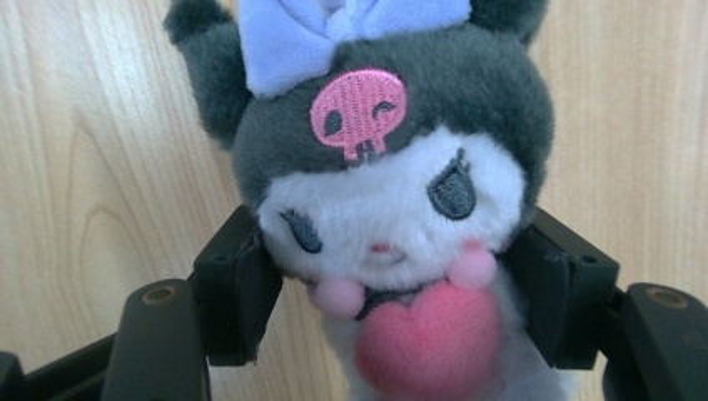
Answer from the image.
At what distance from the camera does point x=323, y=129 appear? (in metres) 0.067m
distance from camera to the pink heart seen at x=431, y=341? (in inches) 2.7in
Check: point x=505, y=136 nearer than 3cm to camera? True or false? false
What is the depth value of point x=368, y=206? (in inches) 2.8in
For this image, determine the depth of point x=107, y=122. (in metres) 0.121m
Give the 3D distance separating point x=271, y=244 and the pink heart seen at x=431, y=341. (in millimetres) 39mm
